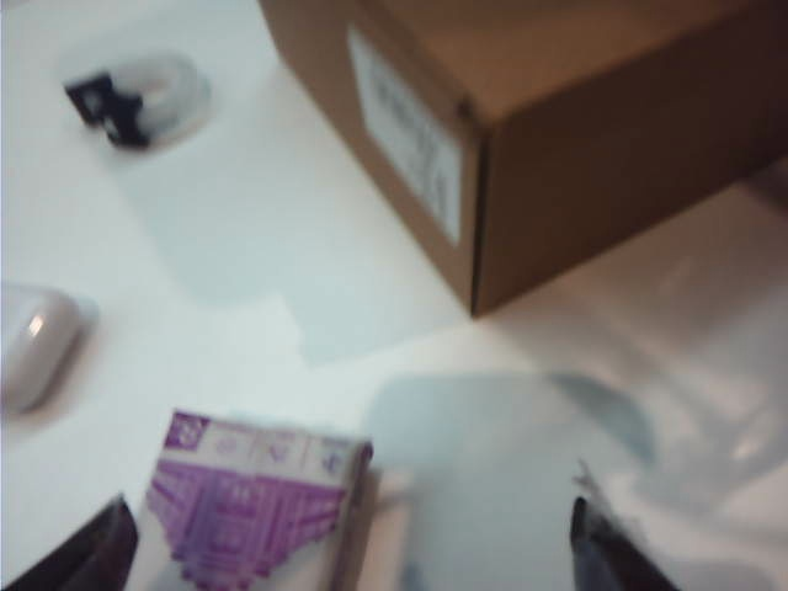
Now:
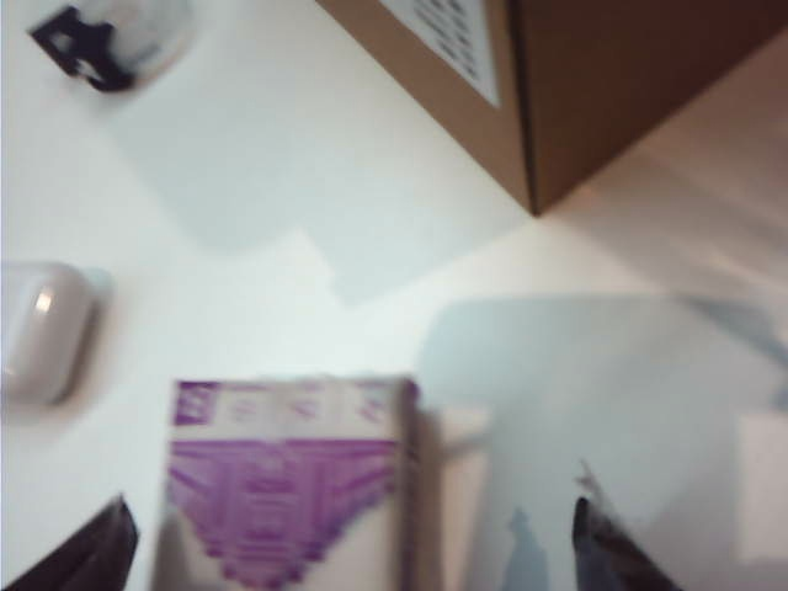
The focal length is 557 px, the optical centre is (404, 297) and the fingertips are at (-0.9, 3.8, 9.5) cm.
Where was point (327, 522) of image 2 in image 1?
[277, 547]
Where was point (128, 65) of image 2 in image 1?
[147, 132]
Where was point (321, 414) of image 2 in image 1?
[290, 459]
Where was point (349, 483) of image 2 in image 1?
[301, 518]
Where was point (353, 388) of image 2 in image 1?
[320, 443]
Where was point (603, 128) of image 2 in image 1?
[533, 264]
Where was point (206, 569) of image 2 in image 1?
[169, 569]
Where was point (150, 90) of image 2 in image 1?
[162, 154]
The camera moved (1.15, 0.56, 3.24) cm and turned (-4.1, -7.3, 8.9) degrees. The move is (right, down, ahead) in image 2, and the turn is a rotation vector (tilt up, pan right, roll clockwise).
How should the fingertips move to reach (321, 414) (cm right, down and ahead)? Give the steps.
In image 1: (290, 459)
Lens distortion: small
Corrected for the turn = (290, 459) rotated by (4.1, 7.3, -8.9) degrees = (386, 424)
Shift in x = 386 - 321 = 65 px
Pixels from centre = 386 - 404 = -18 px
Depth = (focal length * move right - pixels from centre * move ahead) / shift = (557 * 1.15 - (-18) * 3.24) / 65 = (640.55 - (-58.32)) / 65 = 698.87 / 65 = 10.8 cm
Right of the camera = (x - centre x) * depth / focal length = (321 - 404) * 10.8 / 557 = -1.6 cm
Down from the camera = (y - centre y) * depth / focal length = (414 - 297) * 10.8 / 557 = 2.3 cm
Offset = (right, down, depth) - fingertips = (-1.6, 2.3, 10.8) - (-0.9, 3.8, 9.5) = (-0.7, -1.5, 1.3) cm
Between the fingers? no
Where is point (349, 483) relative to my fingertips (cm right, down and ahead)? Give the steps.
In image 1: (301, 518)
Lens distortion: small
Corrected for the turn = (301, 518) rotated by (4.1, 7.3, -8.9) degrees = (405, 478)
Shift in x = 405 - 349 = 56 px
Pixels from centre = 405 - 404 = 1 px
Depth = (focal length * move right - pixels from centre * move ahead) / shift = (557 * 1.15 - 1 * 3.24) / 56 = (640.55 - 3.24) / 56 = 637.31 / 56 = 11.4 cm
Right of the camera = (x - centre x) * depth / focal length = (349 - 404) * 11.4 / 557 = -1.1 cm
Down from the camera = (y - centre y) * depth / focal length = (483 - 297) * 11.4 / 557 = 3.8 cm
Offset = (right, down, depth) - fingertips = (-1.1, 3.8, 11.4) - (-0.9, 3.8, 9.5) = (-0.2, 0.0, 1.9) cm
Between the fingers? no
